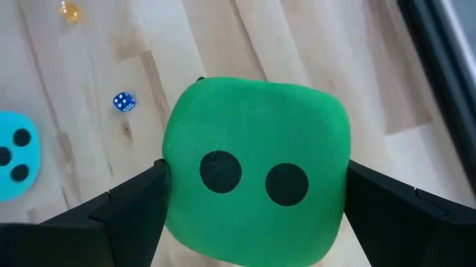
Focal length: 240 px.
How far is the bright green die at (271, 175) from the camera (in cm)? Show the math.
Real size ≈ 7.1 cm
Endpoints: (170, 164), (345, 183)
Size in pixels = sqrt((345 - 170)^2 + (183 - 164)^2) = 176 px
Distance from the camera = focal length * real size / size in pixels = 240 * 7.1 / 176 = 9.7 cm
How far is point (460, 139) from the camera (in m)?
0.199
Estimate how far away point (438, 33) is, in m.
0.195
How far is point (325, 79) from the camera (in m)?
0.219
